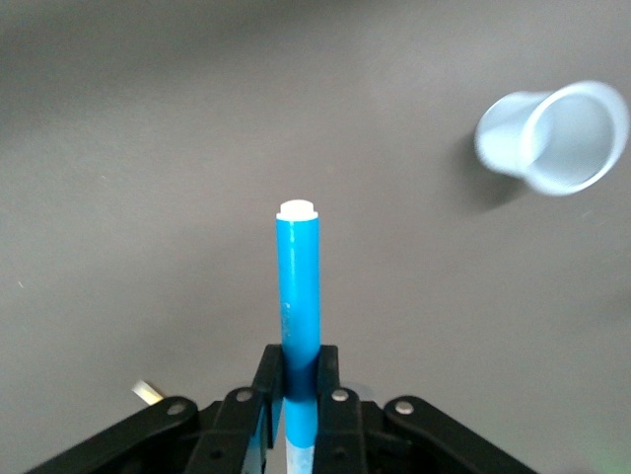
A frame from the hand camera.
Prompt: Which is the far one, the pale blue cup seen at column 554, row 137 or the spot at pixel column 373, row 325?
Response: spot at pixel column 373, row 325

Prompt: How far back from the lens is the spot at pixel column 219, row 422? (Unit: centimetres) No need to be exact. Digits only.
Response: 10

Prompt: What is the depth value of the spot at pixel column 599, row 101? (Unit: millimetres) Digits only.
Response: 315

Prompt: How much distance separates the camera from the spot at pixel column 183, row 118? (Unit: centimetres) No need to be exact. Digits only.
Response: 39

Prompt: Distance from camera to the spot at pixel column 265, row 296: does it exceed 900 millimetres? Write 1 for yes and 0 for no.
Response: 0

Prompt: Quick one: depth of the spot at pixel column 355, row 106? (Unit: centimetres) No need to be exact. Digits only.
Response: 40

